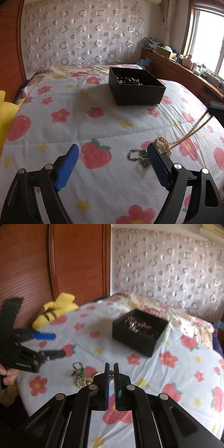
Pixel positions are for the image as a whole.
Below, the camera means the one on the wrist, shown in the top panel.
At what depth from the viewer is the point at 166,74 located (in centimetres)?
150.4

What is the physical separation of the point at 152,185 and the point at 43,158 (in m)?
0.177

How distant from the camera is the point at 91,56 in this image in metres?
1.815

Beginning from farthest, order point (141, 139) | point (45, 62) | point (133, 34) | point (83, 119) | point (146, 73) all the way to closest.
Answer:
point (133, 34)
point (45, 62)
point (146, 73)
point (83, 119)
point (141, 139)

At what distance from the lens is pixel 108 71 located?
1.142 metres

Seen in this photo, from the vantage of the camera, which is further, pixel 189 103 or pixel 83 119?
pixel 189 103

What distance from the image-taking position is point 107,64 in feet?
6.636

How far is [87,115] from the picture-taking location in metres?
0.219

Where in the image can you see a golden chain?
[191, 132]

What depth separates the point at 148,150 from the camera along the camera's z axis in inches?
4.27

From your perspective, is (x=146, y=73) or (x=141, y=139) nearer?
(x=141, y=139)

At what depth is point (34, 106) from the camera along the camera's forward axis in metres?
0.223

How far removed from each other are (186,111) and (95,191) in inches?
13.06

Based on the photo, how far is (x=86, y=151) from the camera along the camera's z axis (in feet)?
0.513

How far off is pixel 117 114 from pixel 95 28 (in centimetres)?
196.0

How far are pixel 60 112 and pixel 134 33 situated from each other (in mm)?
2203

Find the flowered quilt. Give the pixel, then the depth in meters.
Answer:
(62,134), 0.175 meters

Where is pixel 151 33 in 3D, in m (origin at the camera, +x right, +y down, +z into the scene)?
(0.840, -1.724, 1.727)

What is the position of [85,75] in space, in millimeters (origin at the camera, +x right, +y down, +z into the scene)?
(-278, -382, 1033)
